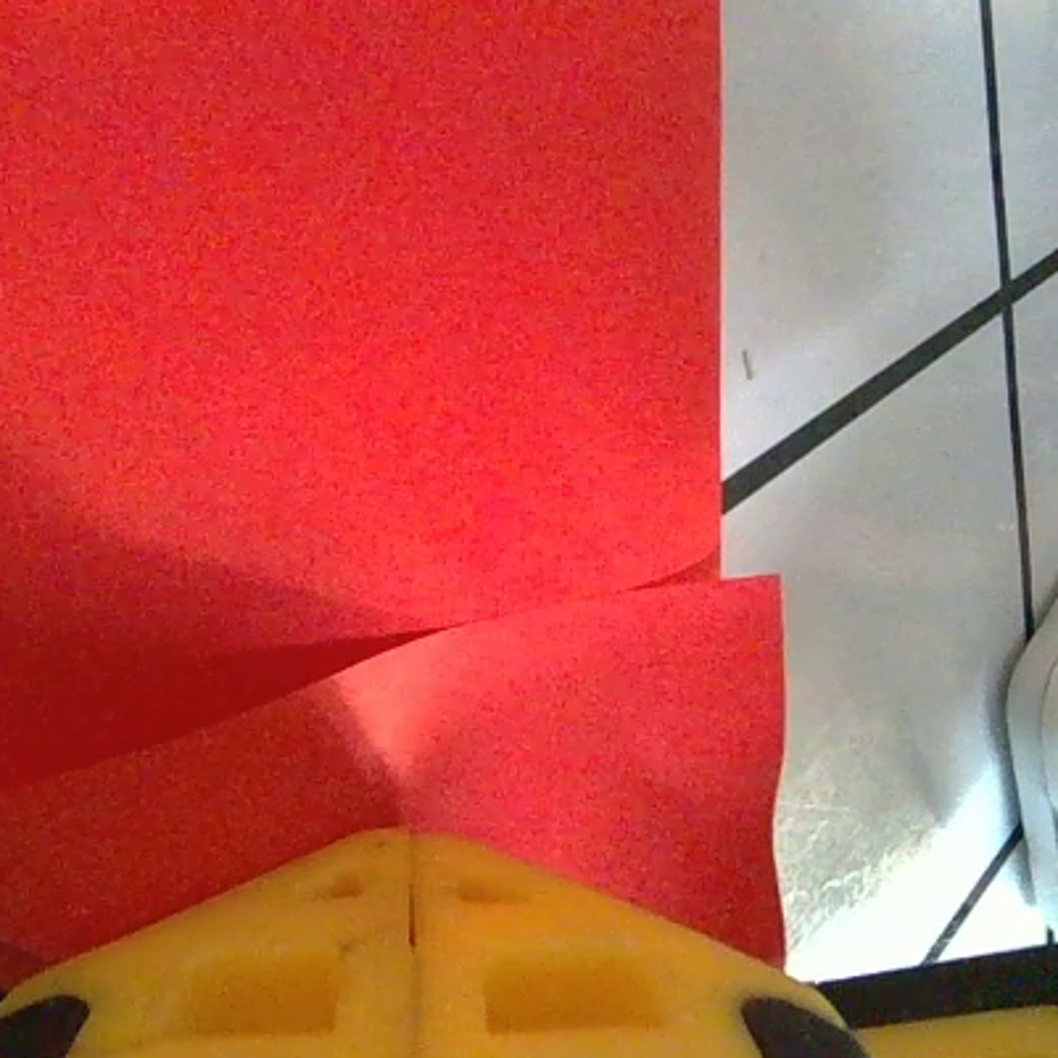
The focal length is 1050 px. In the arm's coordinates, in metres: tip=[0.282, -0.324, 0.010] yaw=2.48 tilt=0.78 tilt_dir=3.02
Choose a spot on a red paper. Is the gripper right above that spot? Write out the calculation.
Red paper: pixel (151, 265)
Where the gripper would land: (392, 884)
Gap right in the image ≈ -0.023 m
Gap up in the image ≈ 0.053 m
Image right, in the arm's axes = (cos(yaw), sin(yaw)) = (cos(2.48), sin(2.48)) = (-0.789, 0.614)
Image up, in the arm's axes = (-sin(yaw), cos(yaw)) = (-0.614, -0.789)
Move = gap right × image right + gap up × image up = -0.023 × (-0.789, 0.614) + 0.053 × (-0.614, -0.789) = (-0.014, -0.056) m
Target = tip + move = (0.282, -0.324) + (-0.014, -0.056) = (0.268, -0.380) m
Distance to move = √((-0.014)² + (-0.056)²) = 0.058 m
Lined up (within 0.02 m)? 0.058 ≥ 0.02, so no
